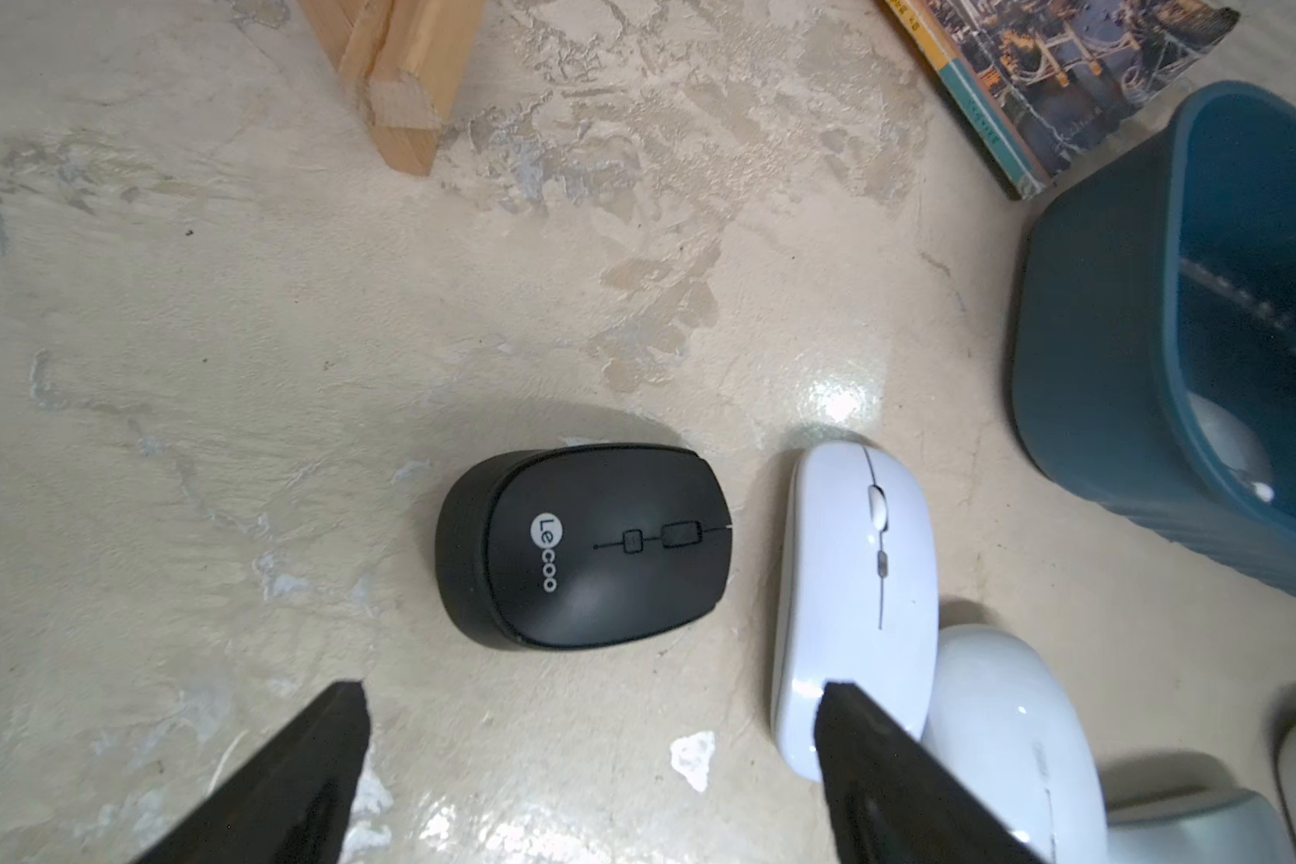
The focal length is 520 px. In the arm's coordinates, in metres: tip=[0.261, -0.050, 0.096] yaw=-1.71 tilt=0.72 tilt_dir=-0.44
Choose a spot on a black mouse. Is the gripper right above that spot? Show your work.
Black mouse: at (584, 539)
Where the gripper would land: (551, 646)
Error right in the image ≈ 0.008 m
Error up in the image ≈ 0.027 m
Image right, in the arm's axes = (cos(yaw), sin(yaw)) = (cos(-1.71), sin(-1.71)) = (-0.139, -0.990)
Image up, in the arm's axes = (-sin(yaw), cos(yaw)) = (0.990, -0.139)
Move = error right * image right + error up * image up = 0.008 * (-0.139, -0.990) + 0.027 * (0.990, -0.139) = (0.026, -0.012) m
Target = tip + move = (0.261, -0.050) + (0.026, -0.012) = (0.287, -0.062) m
Length of the move = sqrt(0.026^2 + (-0.012)^2) = 0.029 m
Lined up (within 0.02 m)? 0.029 >= 0.02, so no
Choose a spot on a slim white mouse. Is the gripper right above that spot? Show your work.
Slim white mouse: at (858, 601)
Where the gripper would land: (551, 646)
Error right in the image ≈ 0.103 m
Error up in the image ≈ 0.008 m
Image right, in the arm's axes = (cos(yaw), sin(yaw)) = (cos(-1.71), sin(-1.71)) = (-0.139, -0.990)
Image up, in the arm's axes = (-sin(yaw), cos(yaw)) = (0.990, -0.139)
Move = error right * image right + error up * image up = 0.103 * (-0.139, -0.990) + 0.008 * (0.990, -0.139) = (-0.006, -0.103) m
Target = tip + move = (0.261, -0.050) + (-0.006, -0.103) = (0.255, -0.153) m
Length of the move = sqrt((-0.006)^2 + (-0.103)^2) = 0.103 m
Lined up (within 0.02 m)? 0.103 >= 0.02, so no
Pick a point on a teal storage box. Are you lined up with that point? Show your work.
Teal storage box: at (1133, 358)
Where the gripper would land: (551, 646)
Error right in the image ≈ 0.190 m
Error up in the image ≈ 0.083 m
Image right, in the arm's axes = (cos(yaw), sin(yaw)) = (cos(-1.71), sin(-1.71)) = (-0.139, -0.990)
Image up, in the arm's axes = (-sin(yaw), cos(yaw)) = (0.990, -0.139)
Move = error right * image right + error up * image up = 0.190 * (-0.139, -0.990) + 0.083 * (0.990, -0.139) = (0.056, -0.200) m
Target = tip + move = (0.261, -0.050) + (0.056, -0.200) = (0.317, -0.250) m
Length of the move = sqrt(0.056^2 + (-0.200)^2) = 0.208 m
Lined up (within 0.02 m)? 0.208 >= 0.02, so no
